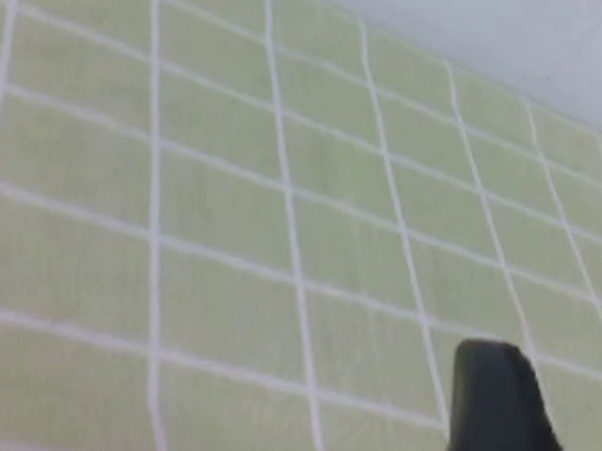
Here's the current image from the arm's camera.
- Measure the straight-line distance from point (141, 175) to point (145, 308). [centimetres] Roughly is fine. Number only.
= 5
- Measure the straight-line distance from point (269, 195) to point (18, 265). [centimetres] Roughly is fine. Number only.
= 9
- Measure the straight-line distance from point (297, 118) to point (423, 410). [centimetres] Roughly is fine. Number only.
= 12
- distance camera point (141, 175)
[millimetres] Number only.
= 296
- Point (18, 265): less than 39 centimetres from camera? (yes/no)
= Yes
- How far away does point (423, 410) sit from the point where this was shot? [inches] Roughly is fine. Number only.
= 12
